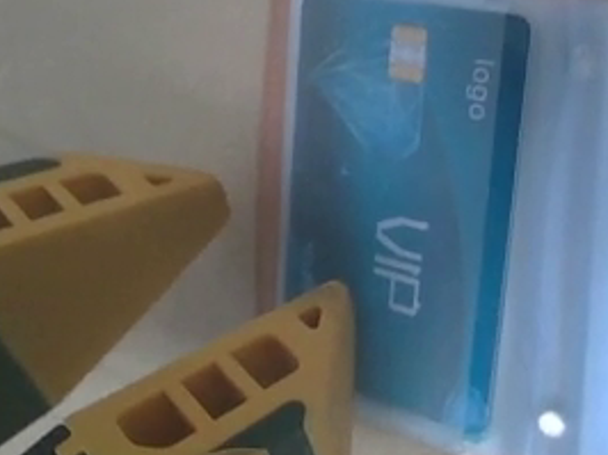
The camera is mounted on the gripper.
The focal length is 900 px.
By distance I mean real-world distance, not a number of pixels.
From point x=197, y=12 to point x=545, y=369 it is 0.124m.
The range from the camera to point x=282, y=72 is 0.217m.
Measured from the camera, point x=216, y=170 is 0.238m away.
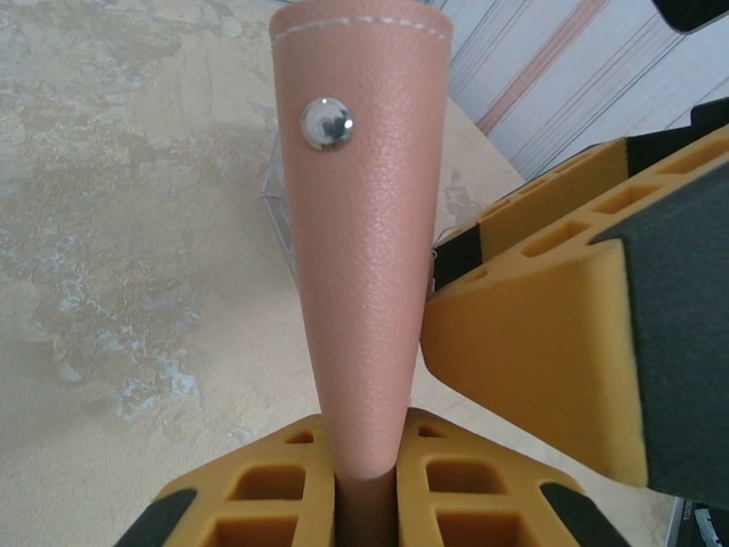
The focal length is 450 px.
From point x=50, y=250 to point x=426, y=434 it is 0.251m.
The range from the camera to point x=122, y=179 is 0.297m.
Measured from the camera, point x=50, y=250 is 0.246m away.
